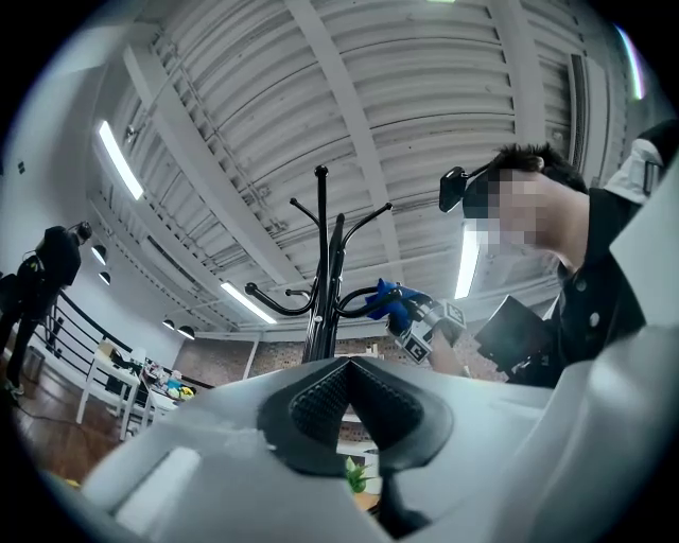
Question: Kindly provide the distance between the rack at (323, 276) and the point at (295, 188).
A) 1.76 m
B) 2.51 m
C) 3.56 m
Answer: A) 1.76 m

Question: Which lies at the greater depth: the rack at (323, 276) or the point at (295, 188)?
A) the point at (295, 188)
B) the rack at (323, 276)
Answer: A) the point at (295, 188)

Question: From where the camera is, is the point at (320, 284) the more distant one compared to the point at (214, 333)?
A) Yes
B) No
Answer: B) No

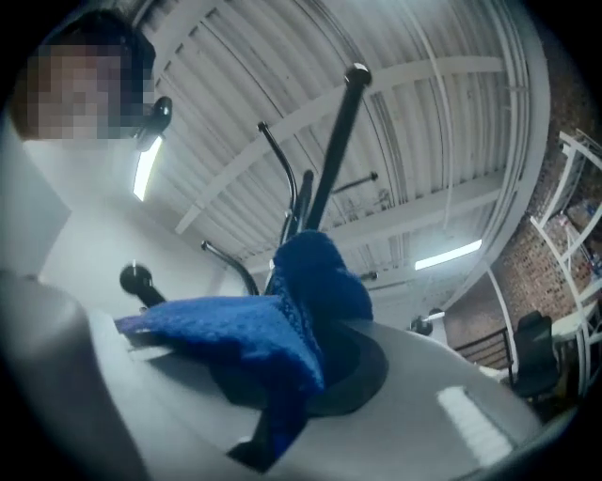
Question: Kindly provide the distance between the point at (254, 186) and the point at (238, 235).
A) 0.39 m
B) 0.21 m
C) 0.71 m
D) 1.29 m
Answer: D) 1.29 m

Question: Which lies at the greater depth: the point at (251, 179) or the point at (399, 238)?
A) the point at (399, 238)
B) the point at (251, 179)
Answer: A) the point at (399, 238)

Question: From where the camera is, is the point at (250, 150) the more distant one compared to the point at (399, 235)?
A) Yes
B) No
Answer: B) No

